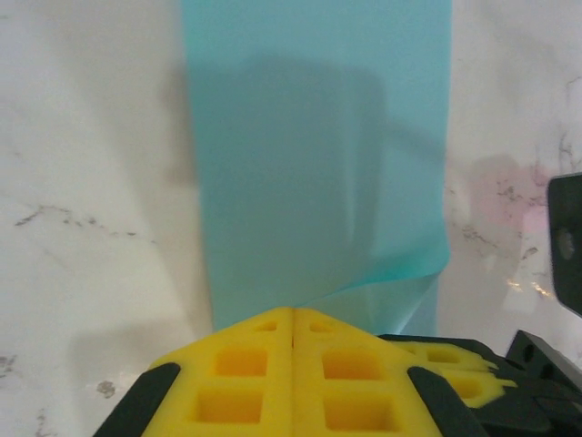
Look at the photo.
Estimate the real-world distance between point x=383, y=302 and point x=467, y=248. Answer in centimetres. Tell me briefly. That's roughly 5.4 cm.
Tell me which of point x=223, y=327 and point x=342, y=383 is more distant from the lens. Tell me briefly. Point x=223, y=327.
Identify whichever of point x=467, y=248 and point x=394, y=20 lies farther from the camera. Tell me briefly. Point x=467, y=248 is further.
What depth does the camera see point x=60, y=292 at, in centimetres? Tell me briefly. About 8.3 cm.
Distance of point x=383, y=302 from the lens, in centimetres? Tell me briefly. Roughly 13.5 cm.
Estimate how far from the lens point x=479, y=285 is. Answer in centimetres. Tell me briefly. 17.0 cm.
